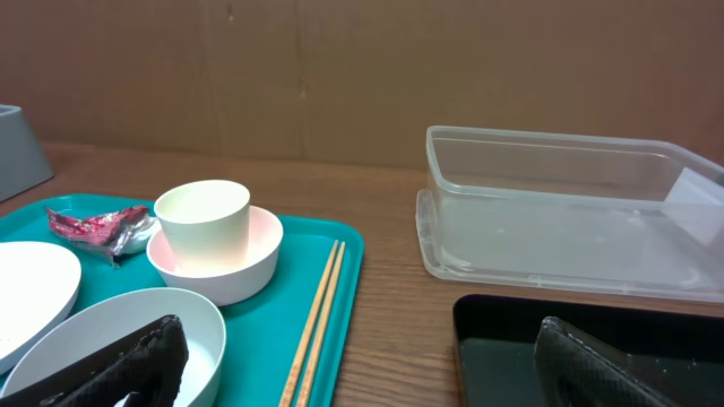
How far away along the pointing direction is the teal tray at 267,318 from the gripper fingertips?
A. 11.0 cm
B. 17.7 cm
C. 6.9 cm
B
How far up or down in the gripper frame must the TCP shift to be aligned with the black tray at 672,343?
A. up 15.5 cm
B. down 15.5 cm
B
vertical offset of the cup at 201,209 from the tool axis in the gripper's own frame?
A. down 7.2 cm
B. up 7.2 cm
A
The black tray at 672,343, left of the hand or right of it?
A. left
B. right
B
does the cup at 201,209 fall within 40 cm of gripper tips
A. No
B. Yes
B
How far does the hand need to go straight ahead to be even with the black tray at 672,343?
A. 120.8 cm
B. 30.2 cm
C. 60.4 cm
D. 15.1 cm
D
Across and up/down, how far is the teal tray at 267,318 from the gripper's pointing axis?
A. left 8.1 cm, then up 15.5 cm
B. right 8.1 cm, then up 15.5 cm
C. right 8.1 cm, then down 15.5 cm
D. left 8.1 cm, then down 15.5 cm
D
